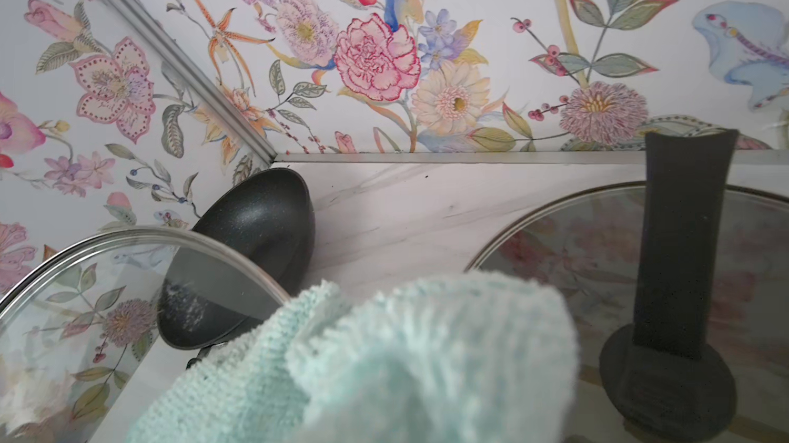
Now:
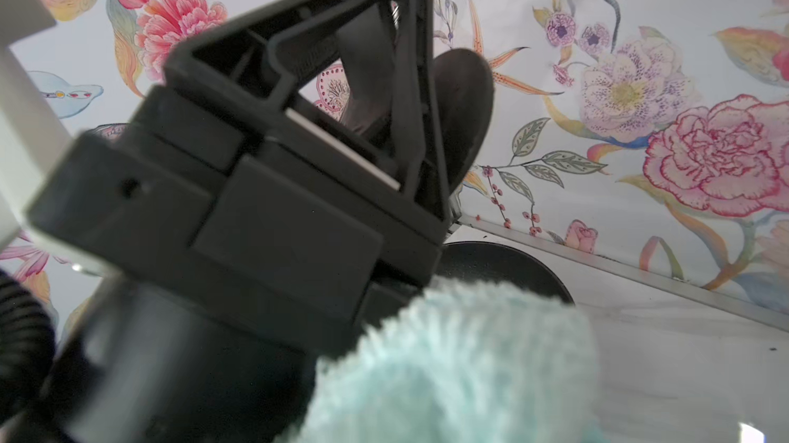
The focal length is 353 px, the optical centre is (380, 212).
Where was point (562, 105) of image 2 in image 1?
[279, 48]
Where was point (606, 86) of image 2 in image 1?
[293, 28]
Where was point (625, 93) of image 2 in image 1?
[304, 30]
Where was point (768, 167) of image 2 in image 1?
[388, 62]
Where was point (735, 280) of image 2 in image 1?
[417, 141]
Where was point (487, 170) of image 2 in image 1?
[270, 112]
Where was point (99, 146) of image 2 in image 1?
moved
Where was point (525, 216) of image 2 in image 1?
[310, 140]
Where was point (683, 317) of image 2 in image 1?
[391, 176]
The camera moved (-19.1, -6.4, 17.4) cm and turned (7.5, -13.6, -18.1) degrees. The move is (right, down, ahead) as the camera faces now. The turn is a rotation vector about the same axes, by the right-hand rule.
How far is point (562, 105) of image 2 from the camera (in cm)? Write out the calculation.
In image 1: (279, 48)
Lens distortion: small, but non-square pixels can throw off triangulation
Estimated depth: about 46.6 cm
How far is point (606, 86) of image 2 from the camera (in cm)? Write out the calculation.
In image 1: (293, 28)
Lens distortion: small, but non-square pixels can throw off triangulation
Estimated depth: about 41.2 cm
